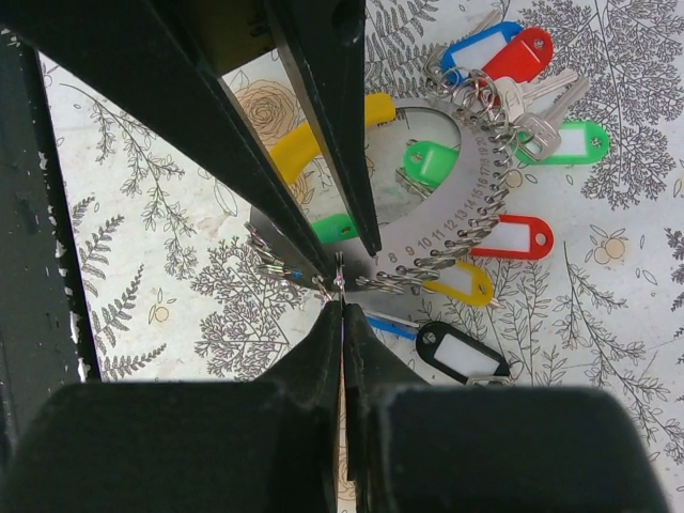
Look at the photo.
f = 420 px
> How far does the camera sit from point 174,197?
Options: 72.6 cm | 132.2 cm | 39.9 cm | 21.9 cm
21.9 cm
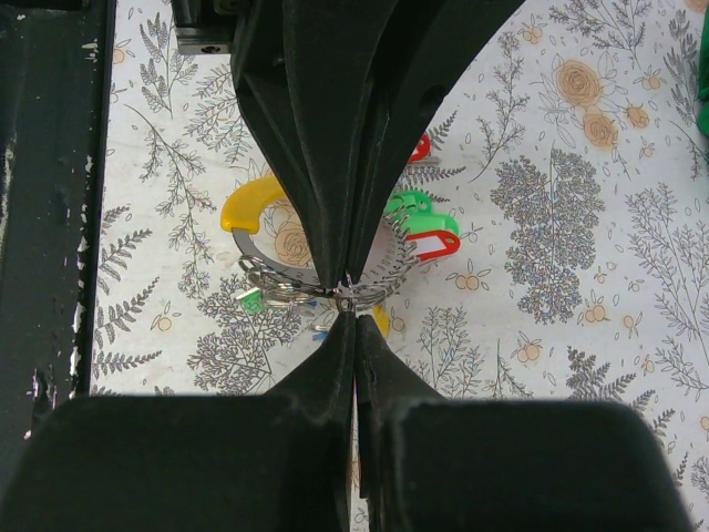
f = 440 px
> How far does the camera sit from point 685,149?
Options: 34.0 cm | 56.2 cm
34.0 cm
